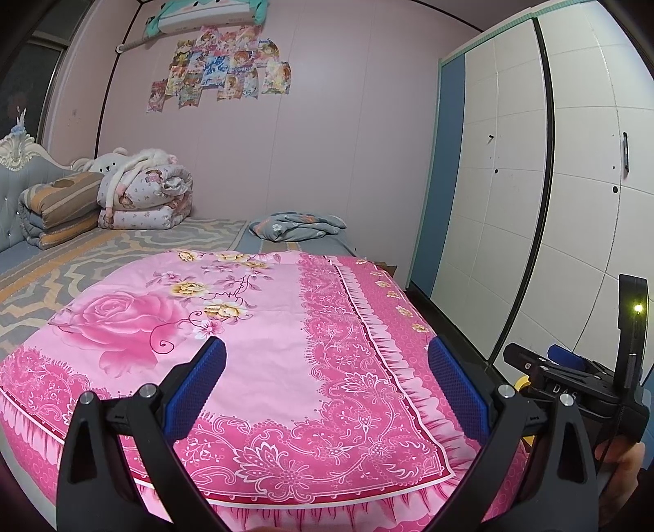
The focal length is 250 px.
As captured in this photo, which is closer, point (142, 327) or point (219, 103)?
point (142, 327)

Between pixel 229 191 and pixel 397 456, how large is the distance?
187.8 centimetres

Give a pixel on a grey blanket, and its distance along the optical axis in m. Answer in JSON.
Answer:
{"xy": [294, 225], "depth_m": 1.356}

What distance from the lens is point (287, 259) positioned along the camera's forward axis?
922 mm

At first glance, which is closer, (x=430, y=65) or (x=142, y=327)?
(x=142, y=327)

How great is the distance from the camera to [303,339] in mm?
466

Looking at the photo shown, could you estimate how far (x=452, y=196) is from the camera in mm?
1489

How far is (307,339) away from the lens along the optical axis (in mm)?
468

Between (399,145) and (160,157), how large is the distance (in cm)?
170.4

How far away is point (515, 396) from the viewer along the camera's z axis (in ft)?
0.19

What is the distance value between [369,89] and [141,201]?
1744mm

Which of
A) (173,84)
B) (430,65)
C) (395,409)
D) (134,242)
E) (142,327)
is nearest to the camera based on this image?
(395,409)

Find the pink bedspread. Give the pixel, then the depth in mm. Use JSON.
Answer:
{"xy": [254, 368], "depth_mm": 368}

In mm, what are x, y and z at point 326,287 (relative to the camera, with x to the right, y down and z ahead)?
(-6, 61, 707)

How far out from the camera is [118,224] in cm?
114.5

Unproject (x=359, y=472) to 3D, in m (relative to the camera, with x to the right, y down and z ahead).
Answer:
(0.032, 0.217, 0.196)

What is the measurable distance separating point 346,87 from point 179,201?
1.45 metres

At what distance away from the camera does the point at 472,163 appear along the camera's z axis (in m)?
1.25

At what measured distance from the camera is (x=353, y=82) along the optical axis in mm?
1511
